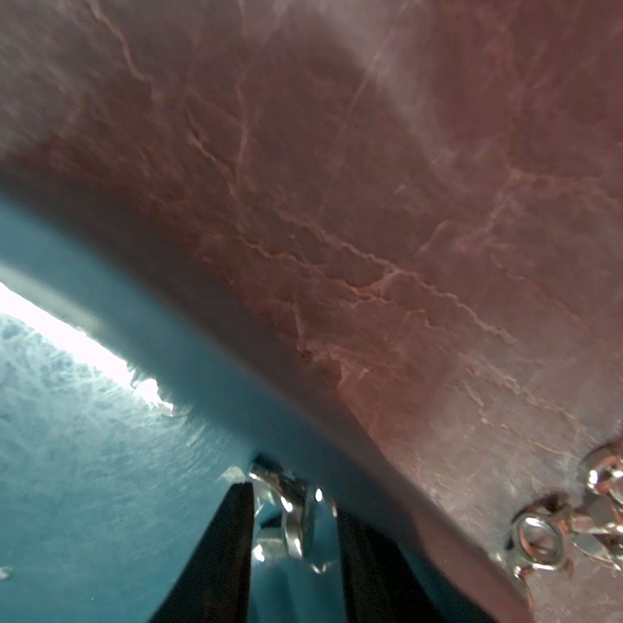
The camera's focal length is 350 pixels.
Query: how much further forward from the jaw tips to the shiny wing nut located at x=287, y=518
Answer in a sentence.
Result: The remaining forward travel before the fingers are even with the shiny wing nut located at x=287, y=518 is 0.5 inches.
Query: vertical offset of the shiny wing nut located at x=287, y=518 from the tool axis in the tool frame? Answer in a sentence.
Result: In the gripper's own frame, the vertical correction needed to align with the shiny wing nut located at x=287, y=518 is 0.9 inches down.
